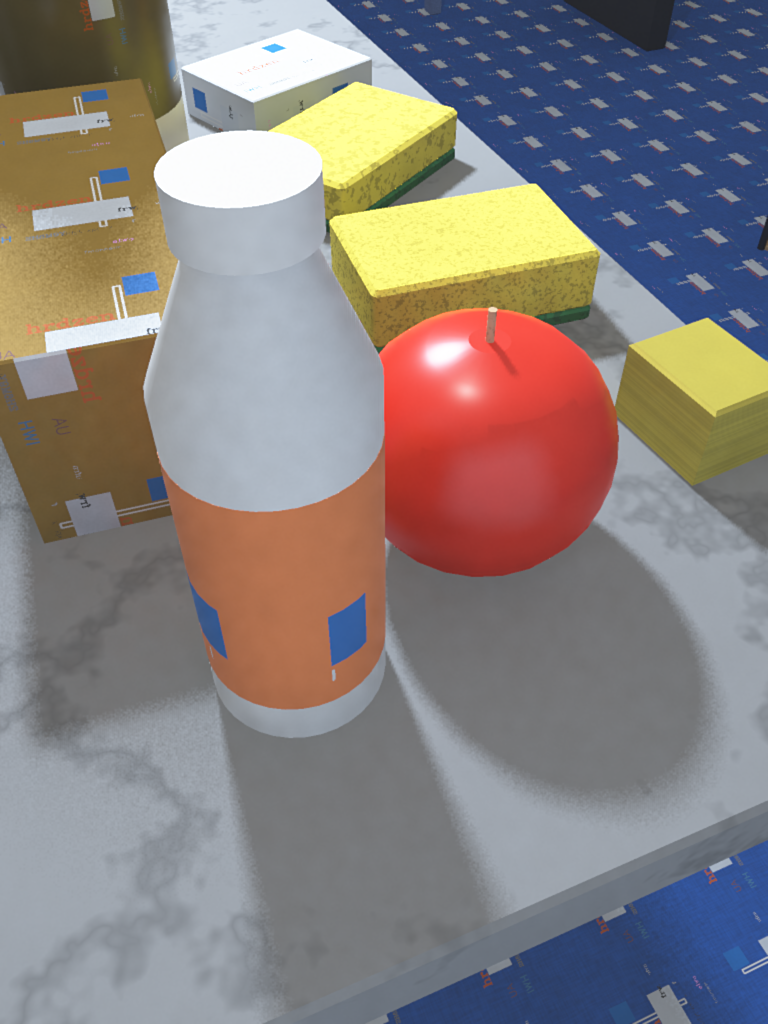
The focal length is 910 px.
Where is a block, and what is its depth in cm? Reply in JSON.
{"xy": [696, 399], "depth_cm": 30.8}
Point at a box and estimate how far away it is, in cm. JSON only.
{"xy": [270, 81], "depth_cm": 51.3}
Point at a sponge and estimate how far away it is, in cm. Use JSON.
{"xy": [463, 260], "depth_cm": 37.1}
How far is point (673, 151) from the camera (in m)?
2.589
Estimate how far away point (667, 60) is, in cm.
305.8
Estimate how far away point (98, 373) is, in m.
0.269
